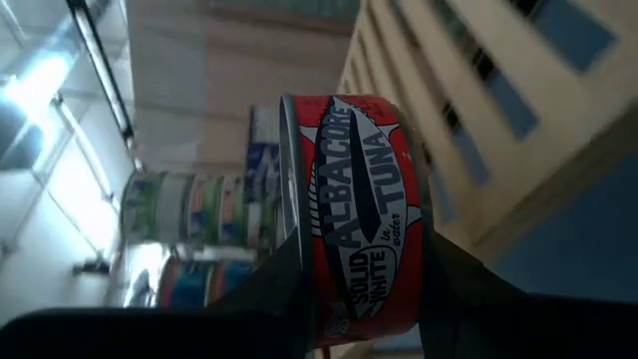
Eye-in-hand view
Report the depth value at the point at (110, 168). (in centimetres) 306.2 cm.
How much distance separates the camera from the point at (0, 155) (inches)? 91.4 in.
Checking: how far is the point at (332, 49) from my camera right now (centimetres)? 162.4 cm.
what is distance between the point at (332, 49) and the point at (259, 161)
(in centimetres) 152.2 cm.
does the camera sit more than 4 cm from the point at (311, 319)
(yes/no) Yes.
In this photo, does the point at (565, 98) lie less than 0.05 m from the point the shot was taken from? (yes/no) No.
